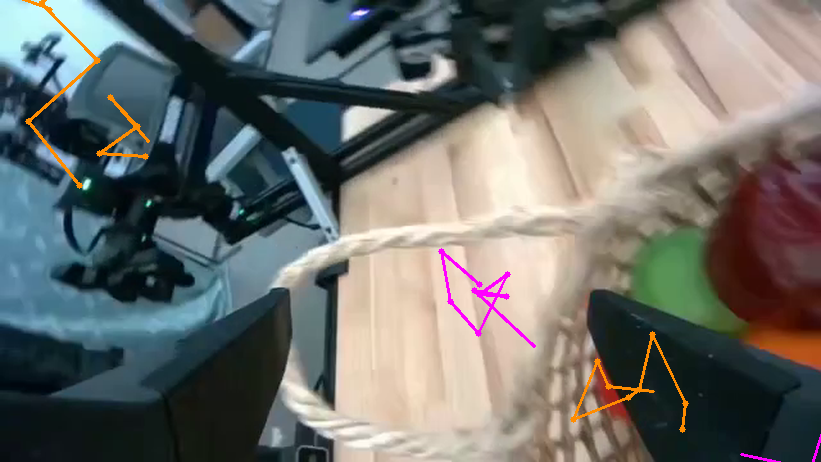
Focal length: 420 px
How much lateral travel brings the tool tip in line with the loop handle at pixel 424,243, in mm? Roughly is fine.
Left 4 mm.
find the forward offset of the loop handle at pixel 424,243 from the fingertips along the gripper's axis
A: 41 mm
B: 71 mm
B
